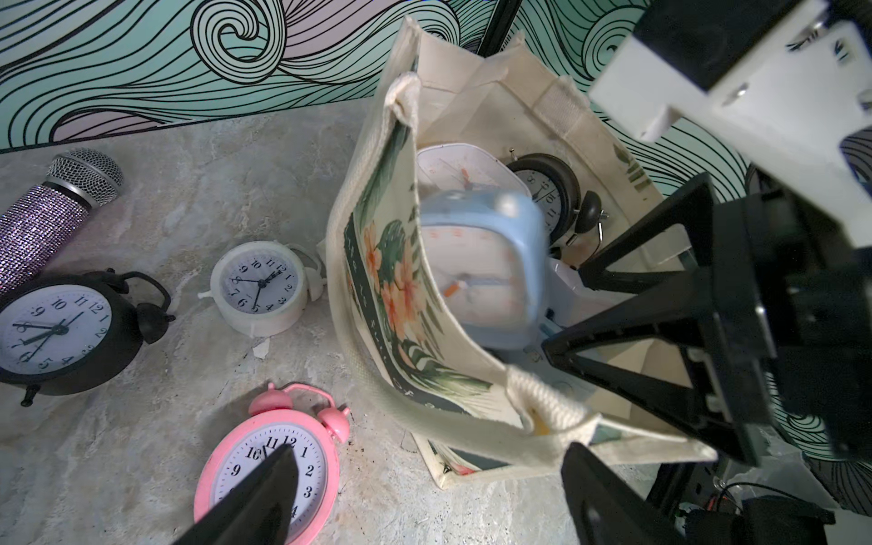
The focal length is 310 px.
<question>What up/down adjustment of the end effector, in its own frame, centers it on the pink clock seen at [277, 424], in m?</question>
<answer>Down by 0.145 m</answer>
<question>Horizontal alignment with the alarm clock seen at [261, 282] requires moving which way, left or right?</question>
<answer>Left</answer>
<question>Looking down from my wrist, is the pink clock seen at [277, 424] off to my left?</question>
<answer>Yes</answer>
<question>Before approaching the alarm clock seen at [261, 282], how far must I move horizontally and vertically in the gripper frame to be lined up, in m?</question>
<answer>Left by 0.173 m, down by 0.058 m</answer>
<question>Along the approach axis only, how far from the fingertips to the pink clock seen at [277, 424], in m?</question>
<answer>Approx. 0.127 m</answer>
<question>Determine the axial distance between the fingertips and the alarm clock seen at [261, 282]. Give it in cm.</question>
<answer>Approx. 21.7 cm</answer>
